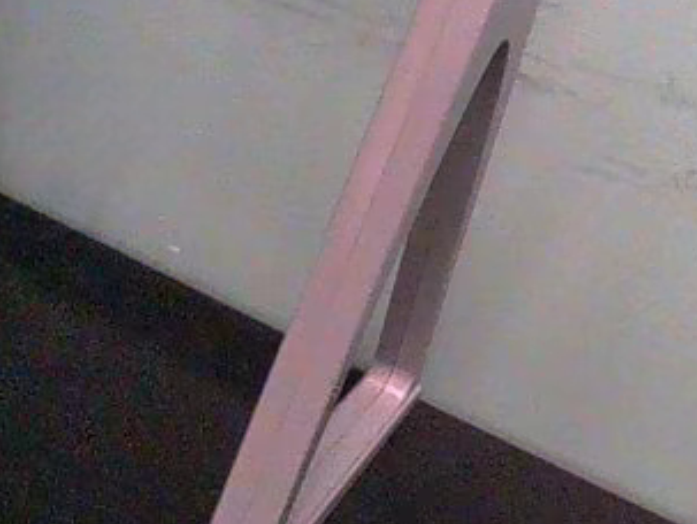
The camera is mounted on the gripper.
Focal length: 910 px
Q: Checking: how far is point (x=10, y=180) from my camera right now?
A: It's 20.0 inches away.
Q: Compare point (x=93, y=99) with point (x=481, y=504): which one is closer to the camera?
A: The closer one is point (x=481, y=504).
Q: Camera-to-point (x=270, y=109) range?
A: Close to 17.3 inches.
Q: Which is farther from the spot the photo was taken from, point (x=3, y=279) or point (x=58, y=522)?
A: Point (x=3, y=279), by depth.
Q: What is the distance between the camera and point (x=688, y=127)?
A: Approximately 14.4 inches.
